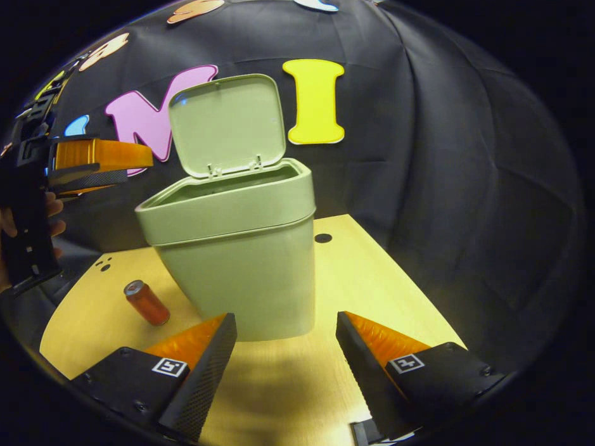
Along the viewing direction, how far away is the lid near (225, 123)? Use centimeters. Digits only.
28.9
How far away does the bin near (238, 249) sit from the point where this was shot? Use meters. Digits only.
0.187
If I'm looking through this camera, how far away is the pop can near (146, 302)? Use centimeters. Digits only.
28.1
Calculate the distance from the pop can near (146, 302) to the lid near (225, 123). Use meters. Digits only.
0.398
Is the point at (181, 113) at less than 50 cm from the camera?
yep
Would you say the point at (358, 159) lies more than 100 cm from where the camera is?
nope
